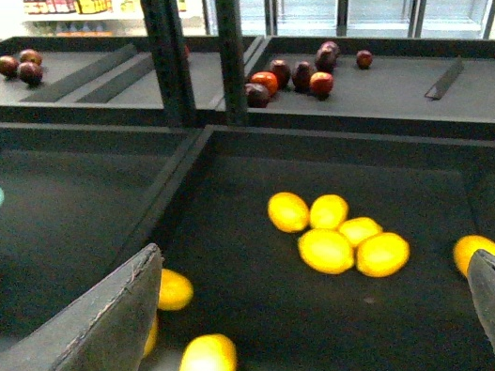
Question: What width must the gripper clear to close on the small yellow fruit at (326, 251)? Report lengths in meters. Return JSON.
Answer: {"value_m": 0.086}

Question: What gripper opening do I need for the lemon at (286, 208)? Report lengths in meters. Return JSON.
Answer: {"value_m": 0.075}

Question: Can you tell me whether the small yellow fruit at (326, 251) or the lemon at (286, 208) is closer to the camera? Return JSON.
Answer: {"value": "small yellow fruit"}

